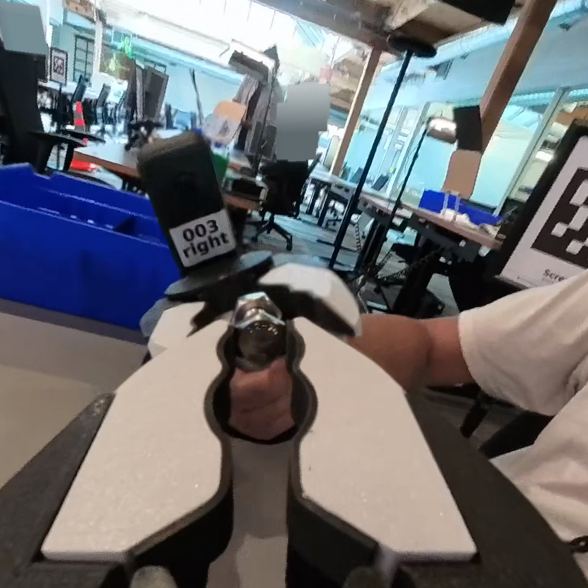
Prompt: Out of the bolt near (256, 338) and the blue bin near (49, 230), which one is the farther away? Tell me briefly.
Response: The blue bin is the more distant one.

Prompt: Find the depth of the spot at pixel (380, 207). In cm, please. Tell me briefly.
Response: 348.9 centimetres from the camera.

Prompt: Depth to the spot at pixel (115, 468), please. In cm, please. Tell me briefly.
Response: Depth: 7.0 centimetres.

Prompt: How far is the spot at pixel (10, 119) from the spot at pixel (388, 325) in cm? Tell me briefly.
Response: They're about 216.3 centimetres apart.

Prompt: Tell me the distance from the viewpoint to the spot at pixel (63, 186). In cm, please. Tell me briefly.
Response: Its depth is about 56.7 centimetres.

